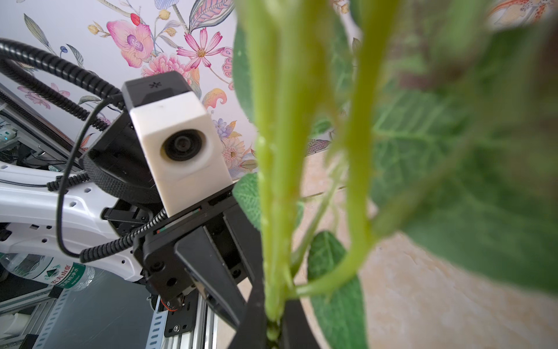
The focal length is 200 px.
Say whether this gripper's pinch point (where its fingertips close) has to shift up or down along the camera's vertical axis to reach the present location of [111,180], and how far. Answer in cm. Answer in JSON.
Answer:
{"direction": "up", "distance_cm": 4.1}

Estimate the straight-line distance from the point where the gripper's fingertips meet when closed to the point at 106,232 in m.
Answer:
0.239

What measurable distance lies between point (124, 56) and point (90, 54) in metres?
0.069

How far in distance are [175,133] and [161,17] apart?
0.437m

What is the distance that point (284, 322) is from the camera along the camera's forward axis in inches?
2.56

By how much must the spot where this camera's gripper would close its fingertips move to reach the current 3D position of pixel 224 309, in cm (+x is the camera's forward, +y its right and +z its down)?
(0.4, -2.5, 1.7)

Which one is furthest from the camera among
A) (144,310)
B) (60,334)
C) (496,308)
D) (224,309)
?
(60,334)

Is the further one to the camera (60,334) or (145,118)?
(60,334)

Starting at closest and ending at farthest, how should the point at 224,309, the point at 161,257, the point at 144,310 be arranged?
1. the point at 224,309
2. the point at 161,257
3. the point at 144,310

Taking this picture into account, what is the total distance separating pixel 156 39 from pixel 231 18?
0.564 ft

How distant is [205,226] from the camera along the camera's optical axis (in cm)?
12.9

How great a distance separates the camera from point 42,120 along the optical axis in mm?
497

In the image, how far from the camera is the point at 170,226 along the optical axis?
13.3 centimetres

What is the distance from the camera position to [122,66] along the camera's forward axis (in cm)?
45.2

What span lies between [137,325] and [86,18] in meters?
0.641

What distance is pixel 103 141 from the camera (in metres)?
0.153

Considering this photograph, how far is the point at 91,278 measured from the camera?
1.980 ft

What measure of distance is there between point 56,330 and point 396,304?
85.4 centimetres

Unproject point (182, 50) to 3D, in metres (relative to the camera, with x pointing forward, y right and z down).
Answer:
(0.449, -0.208, -0.251)

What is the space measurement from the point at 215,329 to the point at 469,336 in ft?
1.440

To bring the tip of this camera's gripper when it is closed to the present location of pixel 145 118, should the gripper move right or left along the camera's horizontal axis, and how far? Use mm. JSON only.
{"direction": "left", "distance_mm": 73}

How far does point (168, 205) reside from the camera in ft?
0.439

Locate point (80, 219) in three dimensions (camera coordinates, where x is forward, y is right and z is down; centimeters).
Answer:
(23.0, -22.8, 5.8)

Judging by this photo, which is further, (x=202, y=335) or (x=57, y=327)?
(x=57, y=327)

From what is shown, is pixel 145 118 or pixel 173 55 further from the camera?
pixel 173 55

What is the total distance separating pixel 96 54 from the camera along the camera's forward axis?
0.431 meters

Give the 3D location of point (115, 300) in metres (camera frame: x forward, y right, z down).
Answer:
(0.533, -0.431, 0.340)
